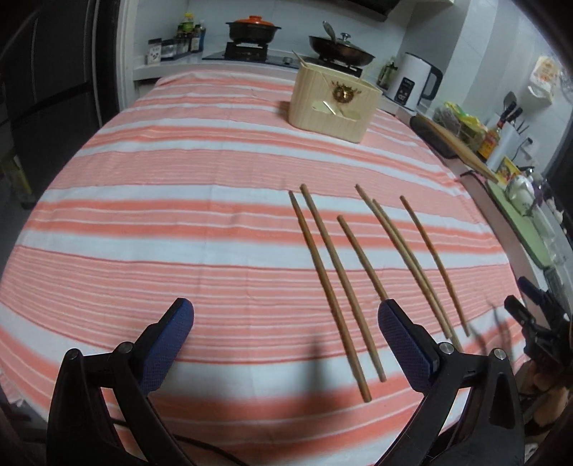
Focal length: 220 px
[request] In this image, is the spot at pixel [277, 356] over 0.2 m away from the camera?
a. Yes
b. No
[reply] b.
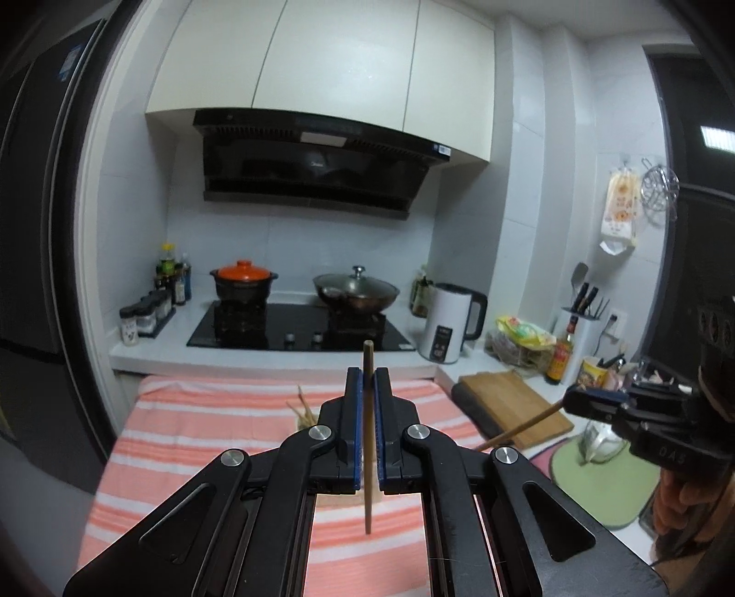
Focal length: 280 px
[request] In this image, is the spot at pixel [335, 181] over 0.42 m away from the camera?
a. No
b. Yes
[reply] b.
